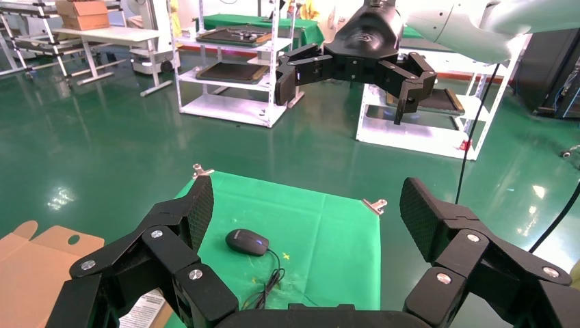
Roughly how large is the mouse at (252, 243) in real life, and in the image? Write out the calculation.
Actual size: about 10.3 cm
Edges: (227, 235), (267, 249)
Apparent size = sqrt((267 - 227)^2 + (249 - 235)^2) = 42 px
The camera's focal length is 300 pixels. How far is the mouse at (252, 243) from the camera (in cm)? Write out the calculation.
Depth = focal length * actual size / apparent size = 300 * 10.3 / 42 = 73.6 cm
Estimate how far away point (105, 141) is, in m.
2.434
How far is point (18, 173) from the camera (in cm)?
203.3
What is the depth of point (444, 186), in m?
2.128
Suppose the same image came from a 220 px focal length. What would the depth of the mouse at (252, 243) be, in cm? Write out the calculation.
Depth = focal length * actual size / apparent size = 220 * 10.3 / 42 = 54.0 cm
